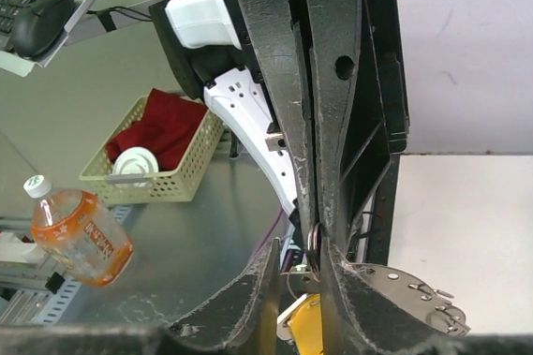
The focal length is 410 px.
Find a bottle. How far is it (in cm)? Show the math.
Position in the image: (77, 230)
Opposite edges: (25, 182), (122, 270)
Size in the image = sqrt((122 - 25)**2 + (270 - 182)**2) = 131 px
True size ~ 19.6 cm
Distance = focal length * true size / size in the image = 410 * 19.6 / 131 = 61.3 cm
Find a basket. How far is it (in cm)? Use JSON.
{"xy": [160, 186], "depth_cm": 73.8}
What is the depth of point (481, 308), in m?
0.516
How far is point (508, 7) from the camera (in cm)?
58.1
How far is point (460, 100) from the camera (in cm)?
70.4
